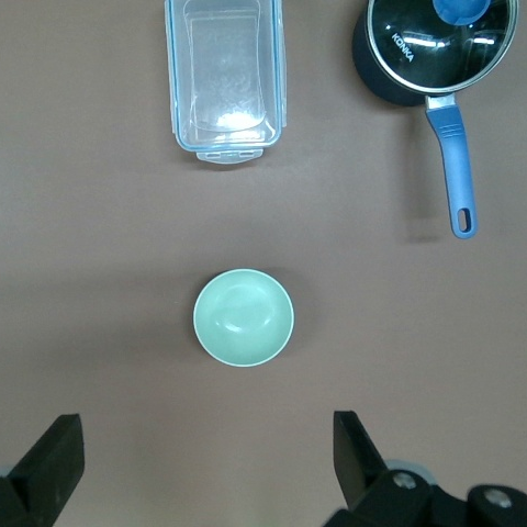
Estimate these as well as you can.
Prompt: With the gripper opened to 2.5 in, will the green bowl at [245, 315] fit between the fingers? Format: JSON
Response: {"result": false}

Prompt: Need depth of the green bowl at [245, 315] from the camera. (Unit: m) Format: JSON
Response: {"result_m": 0.615}

